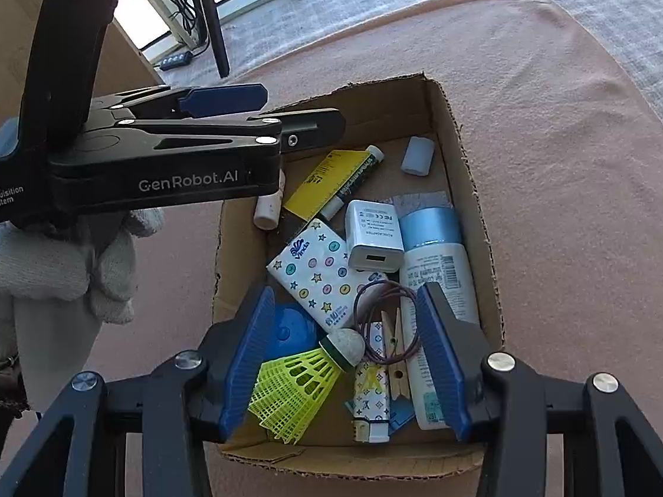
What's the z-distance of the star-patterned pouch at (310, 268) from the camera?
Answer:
Roughly 24.9 cm from the viewpoint.
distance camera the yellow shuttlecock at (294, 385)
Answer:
The yellow shuttlecock at (294, 385) sits about 19.1 cm away.
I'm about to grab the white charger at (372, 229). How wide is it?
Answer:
3.6 cm or so.
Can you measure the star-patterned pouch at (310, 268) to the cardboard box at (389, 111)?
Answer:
Roughly 14.1 cm in a straight line.
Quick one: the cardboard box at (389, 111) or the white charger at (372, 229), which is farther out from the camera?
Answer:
The cardboard box is the farther one.
